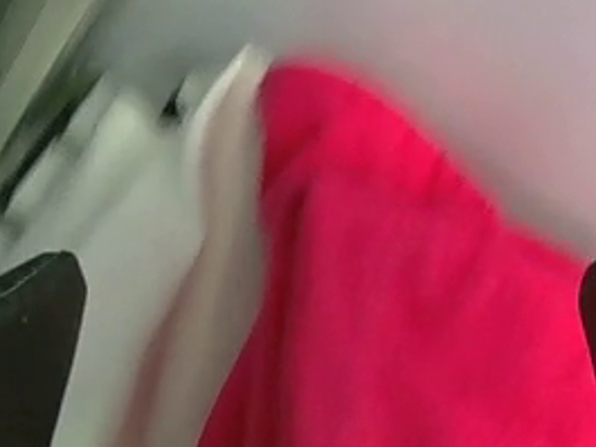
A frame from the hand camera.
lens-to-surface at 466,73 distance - 19 centimeters.
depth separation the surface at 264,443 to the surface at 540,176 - 3 centimeters.
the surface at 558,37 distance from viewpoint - 17 centimeters.
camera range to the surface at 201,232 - 20 centimeters.
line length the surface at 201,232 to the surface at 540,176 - 8 centimeters.
